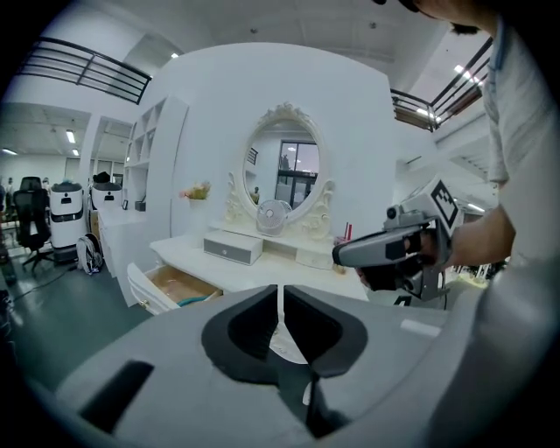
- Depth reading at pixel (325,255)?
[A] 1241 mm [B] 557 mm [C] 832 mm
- [B] 557 mm
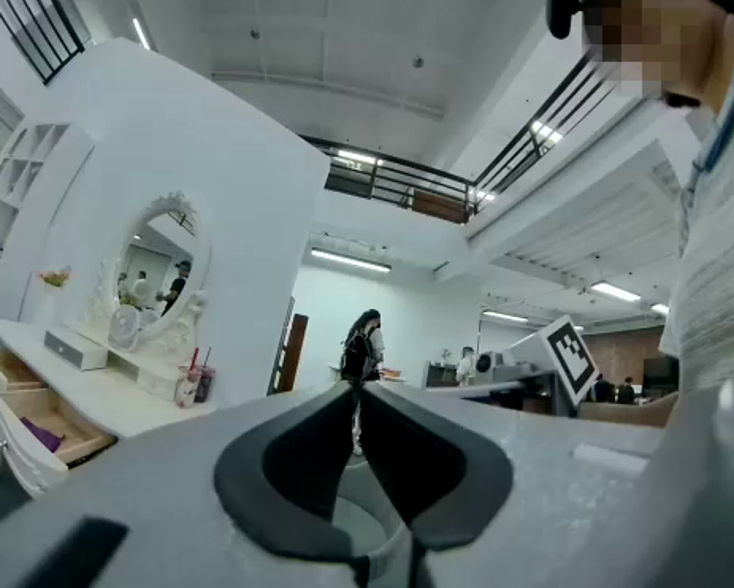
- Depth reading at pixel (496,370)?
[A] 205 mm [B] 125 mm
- [A] 205 mm
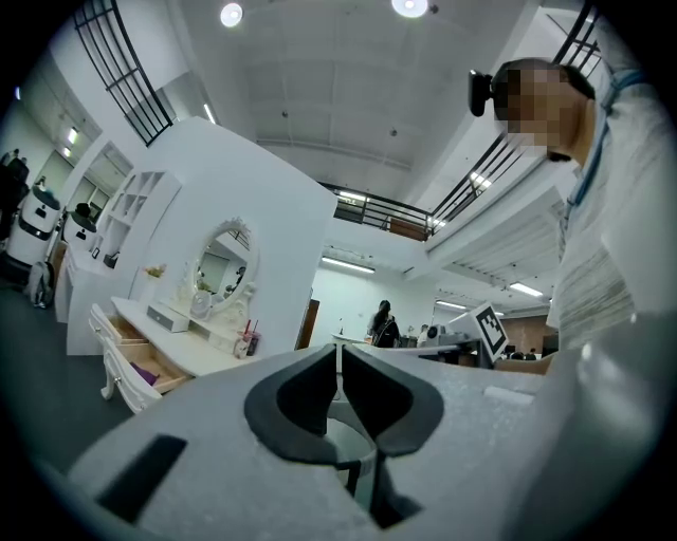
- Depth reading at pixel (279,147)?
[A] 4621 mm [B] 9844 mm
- [A] 4621 mm
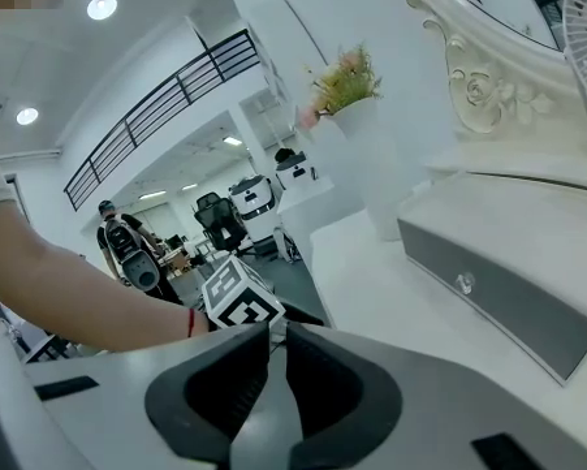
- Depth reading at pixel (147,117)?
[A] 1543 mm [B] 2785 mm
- [B] 2785 mm
